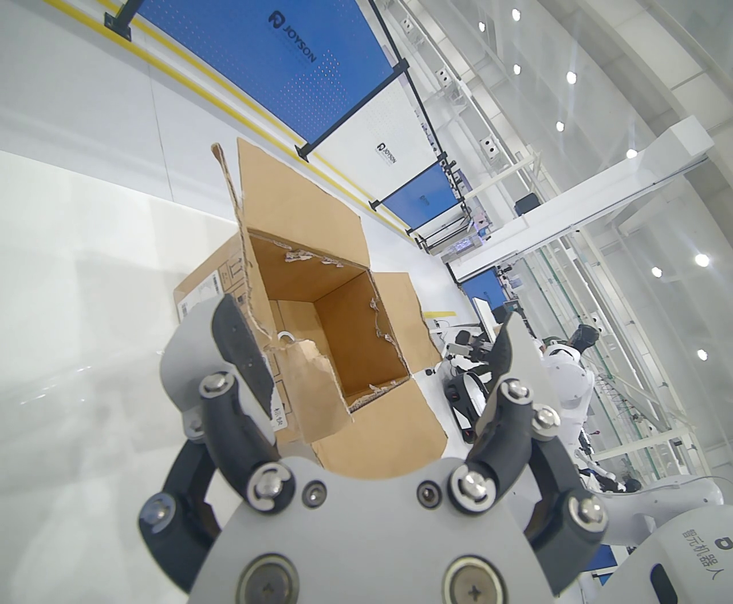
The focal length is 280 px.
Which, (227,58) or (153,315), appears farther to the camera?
(227,58)

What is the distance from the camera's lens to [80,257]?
293mm

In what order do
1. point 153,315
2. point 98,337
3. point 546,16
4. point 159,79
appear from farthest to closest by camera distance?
point 546,16, point 159,79, point 153,315, point 98,337

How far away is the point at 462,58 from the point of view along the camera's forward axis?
651.9cm

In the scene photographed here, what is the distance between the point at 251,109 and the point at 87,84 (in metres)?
1.201

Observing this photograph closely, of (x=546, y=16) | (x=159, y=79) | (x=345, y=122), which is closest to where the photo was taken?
(x=159, y=79)

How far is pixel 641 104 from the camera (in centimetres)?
507.8

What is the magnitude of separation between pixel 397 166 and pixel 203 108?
210.9 cm

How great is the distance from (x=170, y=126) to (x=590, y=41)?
8.521 meters

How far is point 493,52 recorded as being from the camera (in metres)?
6.486

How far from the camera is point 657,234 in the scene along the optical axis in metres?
6.141

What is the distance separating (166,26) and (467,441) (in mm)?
3843

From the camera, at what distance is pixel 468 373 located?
2.909 m

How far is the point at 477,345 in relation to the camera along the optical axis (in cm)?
61.6

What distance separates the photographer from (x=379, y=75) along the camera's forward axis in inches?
82.04

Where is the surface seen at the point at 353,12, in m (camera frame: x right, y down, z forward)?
(-0.126, -1.845, 1.620)

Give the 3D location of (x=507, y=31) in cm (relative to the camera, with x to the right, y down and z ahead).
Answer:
(321.9, -650.9, 602.3)

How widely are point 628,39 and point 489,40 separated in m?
3.082

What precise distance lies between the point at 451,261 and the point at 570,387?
6.628 metres

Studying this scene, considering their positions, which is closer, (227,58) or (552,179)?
(227,58)

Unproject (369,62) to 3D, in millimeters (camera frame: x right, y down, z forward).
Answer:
(-30, -1792, 1954)

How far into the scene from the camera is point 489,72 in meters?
6.869

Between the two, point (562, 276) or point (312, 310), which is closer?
point (312, 310)
